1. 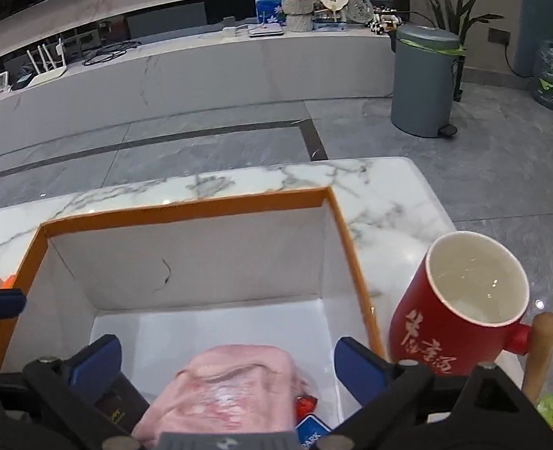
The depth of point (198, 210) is 23.8 cm.
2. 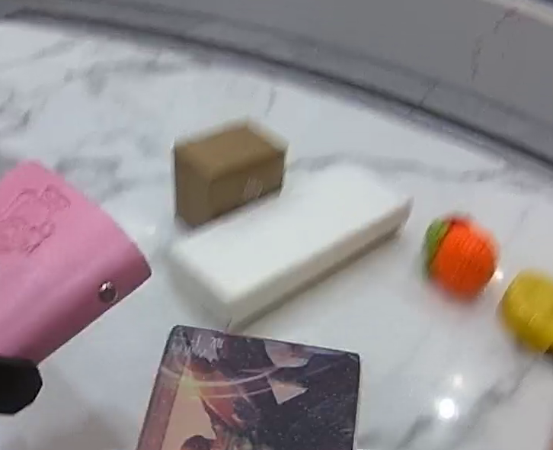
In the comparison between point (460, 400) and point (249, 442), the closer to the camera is point (249, 442).
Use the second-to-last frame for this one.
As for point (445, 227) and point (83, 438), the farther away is point (445, 227).
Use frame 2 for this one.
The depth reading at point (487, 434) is 27.0 cm.
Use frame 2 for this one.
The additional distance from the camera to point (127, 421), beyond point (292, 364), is 14.5 cm.
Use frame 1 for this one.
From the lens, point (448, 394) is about 8.1 cm away.
